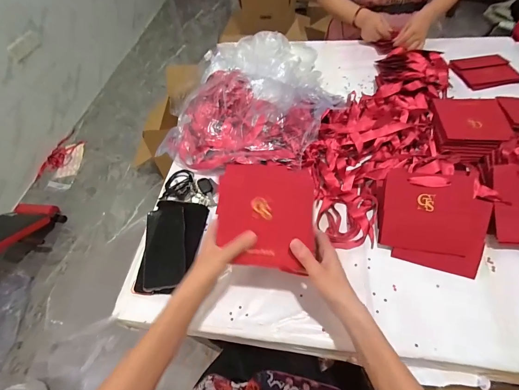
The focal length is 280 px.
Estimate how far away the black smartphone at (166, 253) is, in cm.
55.9
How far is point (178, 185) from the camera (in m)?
0.662
